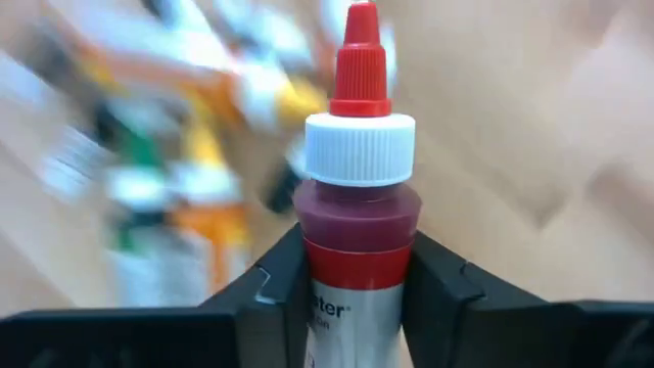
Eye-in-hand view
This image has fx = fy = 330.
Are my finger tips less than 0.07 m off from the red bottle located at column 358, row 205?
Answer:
yes
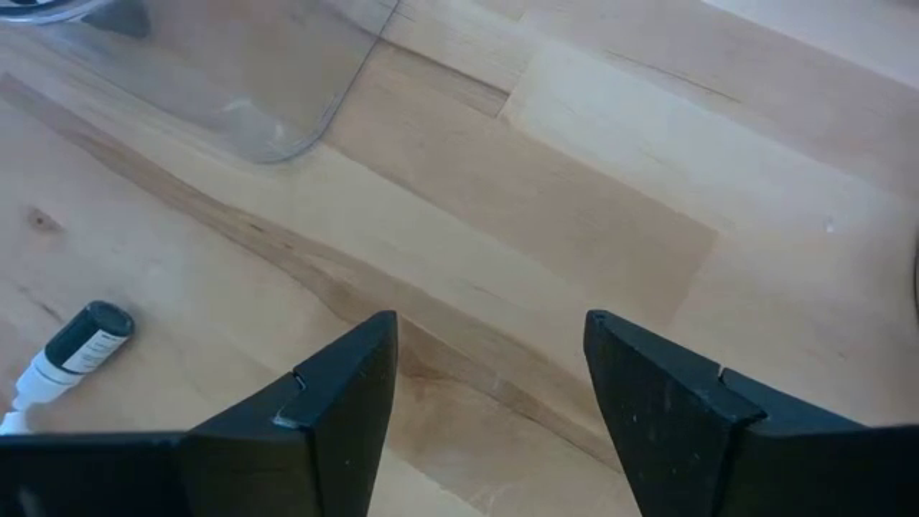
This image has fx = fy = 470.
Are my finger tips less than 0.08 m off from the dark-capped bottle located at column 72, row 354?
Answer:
no
